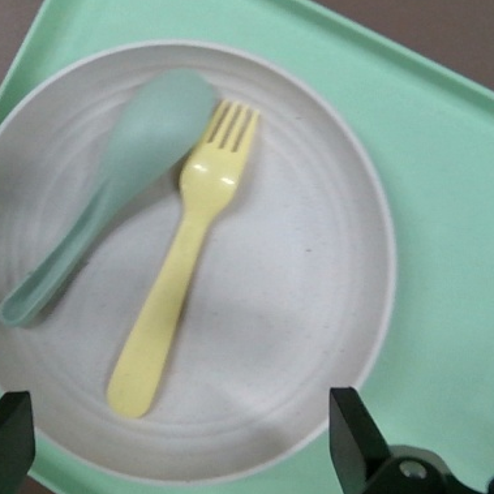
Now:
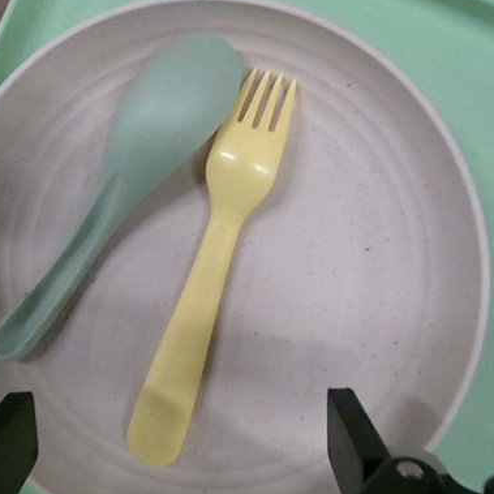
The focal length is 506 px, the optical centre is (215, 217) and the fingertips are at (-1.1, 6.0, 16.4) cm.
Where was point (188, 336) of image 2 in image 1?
[160, 313]
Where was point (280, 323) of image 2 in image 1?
[236, 306]
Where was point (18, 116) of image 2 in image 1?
[32, 127]
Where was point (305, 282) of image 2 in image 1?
[257, 274]
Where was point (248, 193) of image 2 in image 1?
[214, 200]
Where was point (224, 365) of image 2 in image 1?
[189, 338]
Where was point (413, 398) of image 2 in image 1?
[336, 370]
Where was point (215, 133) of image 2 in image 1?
[190, 151]
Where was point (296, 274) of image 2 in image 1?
[250, 267]
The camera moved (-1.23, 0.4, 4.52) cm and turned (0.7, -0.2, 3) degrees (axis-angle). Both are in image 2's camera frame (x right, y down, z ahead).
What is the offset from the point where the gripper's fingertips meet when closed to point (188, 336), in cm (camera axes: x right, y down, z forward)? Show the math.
In image 1: (160, 313)
Lens distortion: small
With the camera's turn undone = (160, 313) rotated by (-0.7, 0.2, -3) degrees = (167, 322)
Shift in x = 167 - 188 = -21 px
Pixels from centre = 167 - 215 = -48 px
Depth = (focal length * move right - pixels from centre * move ahead) / shift = (506 * (-1.23) - (-48) * 4.52) / (-21) = (-622.38 - (-216.96)) / (-21) = -405.42 / (-21) = 19.3 cm
Right of the camera = (x - centre x) * depth / focal length = (188 - 215) * 19.3 / 506 = -1.0 cm
Down from the camera = (y - centre y) * depth / focal length = (336 - 217) * 19.3 / 506 = 4.5 cm
Offset = (right, down, depth) - fingertips = (-1.0, 4.5, 19.3) - (-1.1, 6.0, 16.4) = (0.1, -1.5, 2.9) cm
Between the fingers? no
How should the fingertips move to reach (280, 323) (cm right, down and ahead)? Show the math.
In image 1: (236, 306)
Lens distortion: small
With the camera's turn undone = (236, 306) rotated by (-0.7, 0.2, -3) degrees = (243, 311)
Shift in x = 243 - 280 = -37 px
Pixels from centre = 243 - 215 = 28 px
Depth = (focal length * move right - pixels from centre * move ahead) / shift = (506 * (-1.23) - 28 * 4.52) / (-37) = (-622.38 - 126.56) / (-37) = -748.94 / (-37) = 20.2 cm
Right of the camera = (x - centre x) * depth / focal length = (280 - 215) * 20.2 / 506 = 2.6 cm
Down from the camera = (y - centre y) * depth / focal length = (323 - 217) * 20.2 / 506 = 4.2 cm
Offset = (right, down, depth) - fingertips = (2.6, 4.2, 20.2) - (-1.1, 6.0, 16.4) = (3.7, -1.8, 3.8) cm
Between the fingers? no
